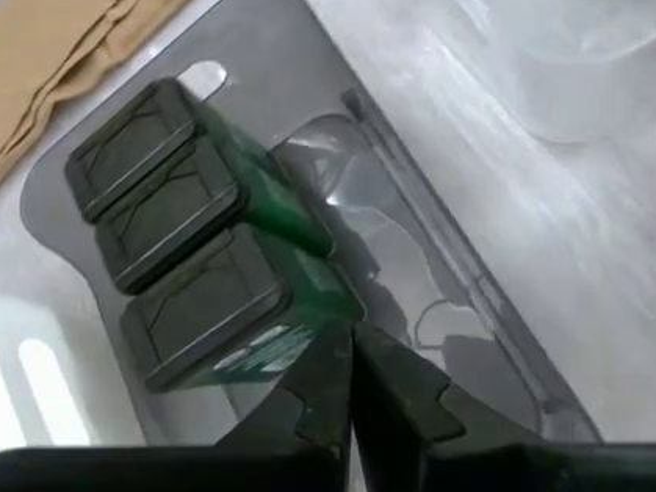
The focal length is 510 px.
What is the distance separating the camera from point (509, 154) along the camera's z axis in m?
0.216

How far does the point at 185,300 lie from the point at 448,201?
122mm

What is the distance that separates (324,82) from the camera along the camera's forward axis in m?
0.254

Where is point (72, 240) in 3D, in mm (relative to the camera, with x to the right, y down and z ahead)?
(-152, -3, 295)

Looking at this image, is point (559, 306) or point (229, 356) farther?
point (559, 306)

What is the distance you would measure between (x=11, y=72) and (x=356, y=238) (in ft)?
0.877

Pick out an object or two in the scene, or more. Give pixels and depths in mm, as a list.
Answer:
- grey tray (423,309): 216 mm

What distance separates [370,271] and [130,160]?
0.110m

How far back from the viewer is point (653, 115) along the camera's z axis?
0.656ft

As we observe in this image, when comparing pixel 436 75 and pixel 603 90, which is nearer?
pixel 603 90

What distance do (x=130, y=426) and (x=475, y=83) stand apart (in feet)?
0.717

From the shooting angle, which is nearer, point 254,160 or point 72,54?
point 254,160

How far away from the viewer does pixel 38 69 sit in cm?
31.8

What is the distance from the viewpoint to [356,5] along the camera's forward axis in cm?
25.7

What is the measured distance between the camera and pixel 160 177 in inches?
6.68

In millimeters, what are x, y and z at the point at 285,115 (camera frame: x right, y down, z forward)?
(-22, -66, 258)

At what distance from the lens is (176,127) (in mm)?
172

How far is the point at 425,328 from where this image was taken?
214 millimetres
